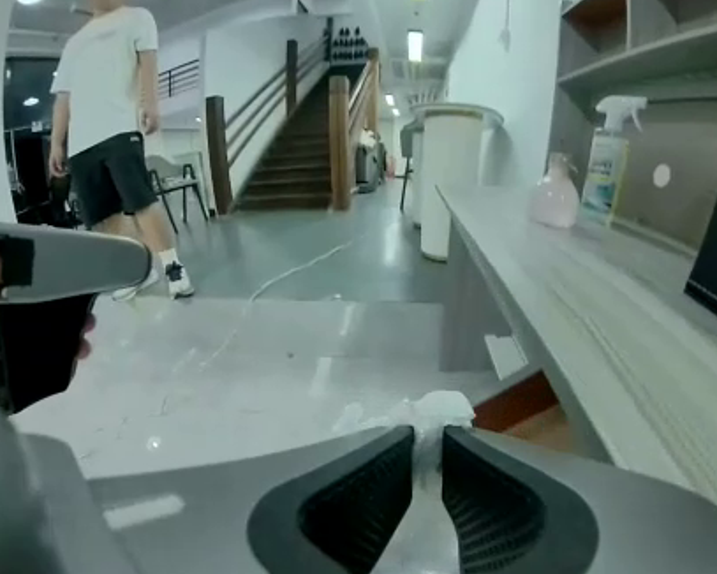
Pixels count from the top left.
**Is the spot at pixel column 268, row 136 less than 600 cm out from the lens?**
yes

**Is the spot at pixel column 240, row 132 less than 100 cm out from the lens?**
no

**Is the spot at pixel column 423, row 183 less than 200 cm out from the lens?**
yes

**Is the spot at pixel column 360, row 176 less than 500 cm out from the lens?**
yes

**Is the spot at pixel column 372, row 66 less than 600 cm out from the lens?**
yes

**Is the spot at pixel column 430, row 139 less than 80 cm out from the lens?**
no

